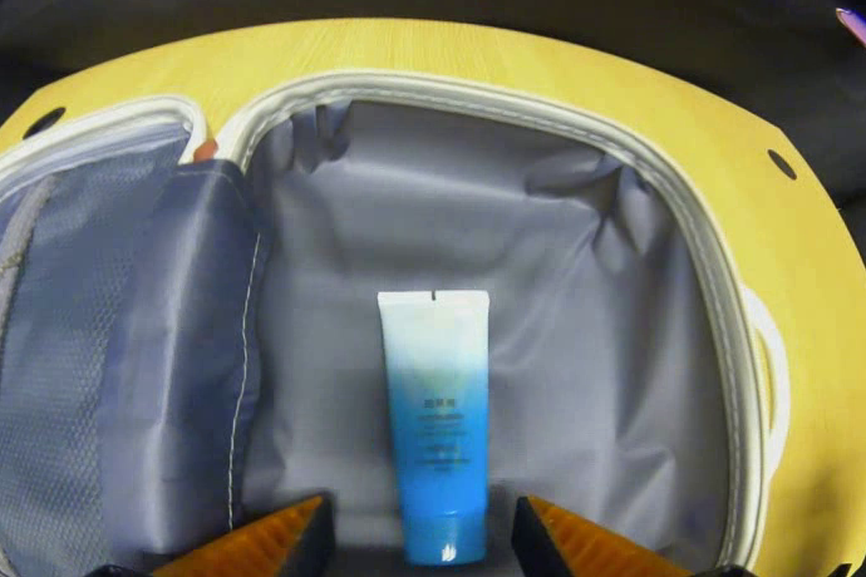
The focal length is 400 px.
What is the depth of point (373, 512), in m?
0.146
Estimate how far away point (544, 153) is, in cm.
16.9
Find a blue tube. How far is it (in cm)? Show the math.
Pixel: (436, 427)
Edges: (389, 427), (490, 427)
Size in the image = 490 - 389 = 101 px
Actual size ≈ 3.8 cm
Depth = focal length * actual size / size in the image = 400 * 3.8 / 101 = 15.0 cm
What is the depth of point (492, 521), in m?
0.151
